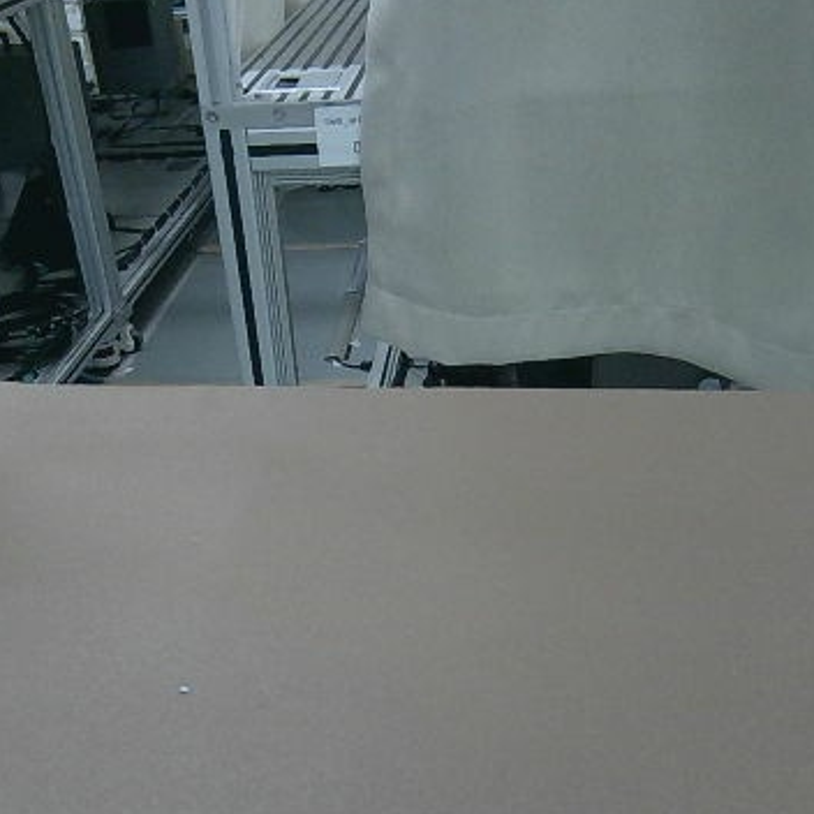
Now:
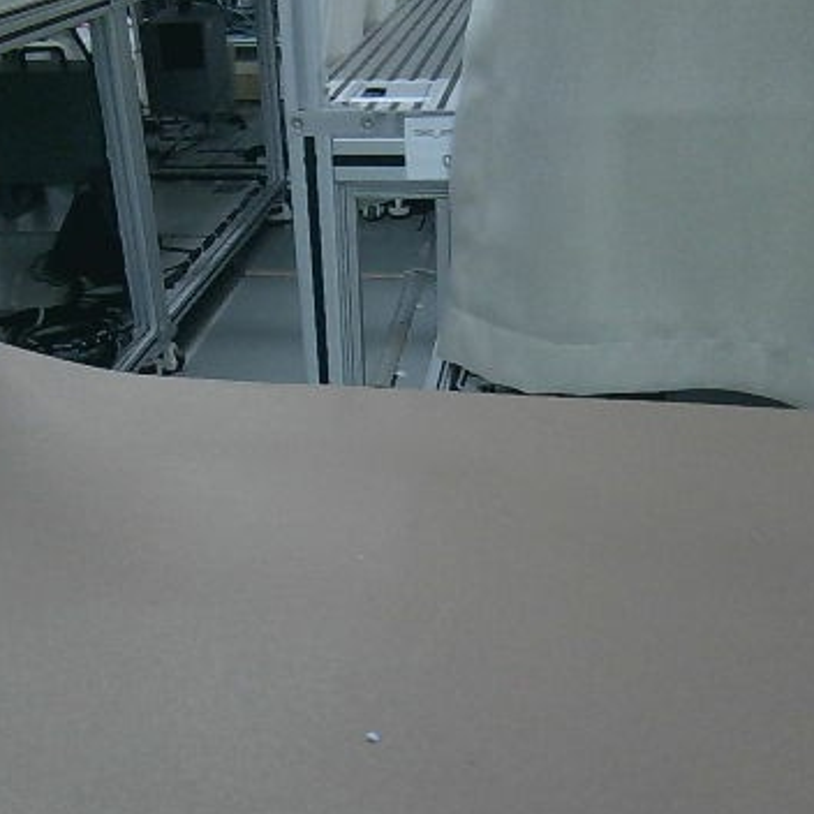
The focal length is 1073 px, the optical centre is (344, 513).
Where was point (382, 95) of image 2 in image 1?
[295, 85]
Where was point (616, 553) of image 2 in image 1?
[416, 526]
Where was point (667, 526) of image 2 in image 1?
[464, 500]
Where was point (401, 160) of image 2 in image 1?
[314, 149]
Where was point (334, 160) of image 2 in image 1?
[249, 151]
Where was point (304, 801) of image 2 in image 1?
[125, 745]
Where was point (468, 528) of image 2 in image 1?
[295, 510]
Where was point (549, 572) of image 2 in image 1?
[357, 545]
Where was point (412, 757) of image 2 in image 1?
[218, 705]
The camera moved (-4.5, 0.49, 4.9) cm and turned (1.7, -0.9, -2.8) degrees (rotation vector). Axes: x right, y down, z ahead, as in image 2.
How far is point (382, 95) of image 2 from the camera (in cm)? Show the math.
Same point in image 1: (295, 85)
Lens distortion: small
With the camera's turn undone = (295, 85) rotated by (-1.7, 0.9, 2.8) degrees = (332, 120)
Parallax in x = 332 - 382 = -50 px
Pixels from centre = 332 - 344 = -12 px
Depth = (focal length * move right - pixels from centre * move ahead) / parallax = (1073 * (-4.5) - (-12) * 4.9) / (-50) = (-4828.5 - (-58.8)) / (-50) = -4769.7 / (-50) = 95.4 cm
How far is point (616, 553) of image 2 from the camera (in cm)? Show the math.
Same point in image 1: (416, 526)
Lens distortion: small
With the camera's turn undone = (416, 526) rotated by (-1.7, 0.9, 2.8) degrees = (432, 562)
Parallax in x = 432 - 616 = -184 px
Pixels from centre = 432 - 344 = 88 px
Depth = (focal length * move right - pixels from centre * move ahead) / parallax = (1073 * (-4.5) - 88 * 4.9) / (-184) = (-4828.5 - 431.2) / (-184) = -5259.7 / (-184) = 28.6 cm
